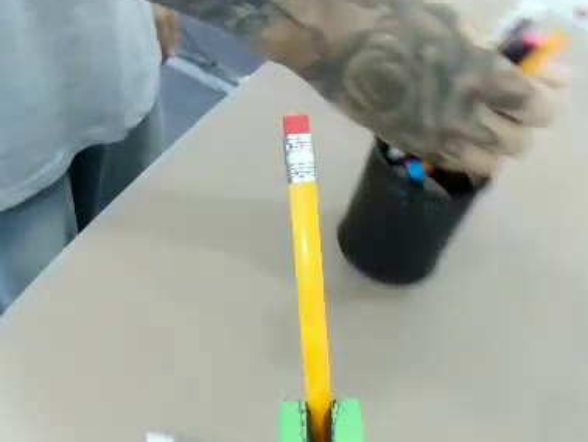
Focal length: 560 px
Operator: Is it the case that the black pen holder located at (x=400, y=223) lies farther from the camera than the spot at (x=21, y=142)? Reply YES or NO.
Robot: NO
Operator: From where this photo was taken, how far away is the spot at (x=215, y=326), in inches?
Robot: 13.8 in
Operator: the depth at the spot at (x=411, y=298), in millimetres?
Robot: 393 mm
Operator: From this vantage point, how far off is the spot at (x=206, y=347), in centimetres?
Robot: 34.1 cm
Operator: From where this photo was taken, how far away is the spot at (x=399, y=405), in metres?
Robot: 0.338 m
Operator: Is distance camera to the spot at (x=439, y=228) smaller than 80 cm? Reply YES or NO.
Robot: YES
